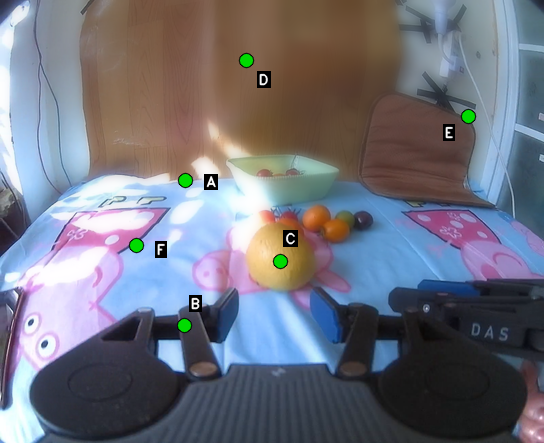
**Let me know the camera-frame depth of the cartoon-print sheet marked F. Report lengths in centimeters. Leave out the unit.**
29.1

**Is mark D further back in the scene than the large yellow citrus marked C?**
yes

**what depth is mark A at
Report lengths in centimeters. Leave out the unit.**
54.7

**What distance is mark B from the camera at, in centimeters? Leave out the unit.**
8.3

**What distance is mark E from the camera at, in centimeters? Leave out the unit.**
52.9

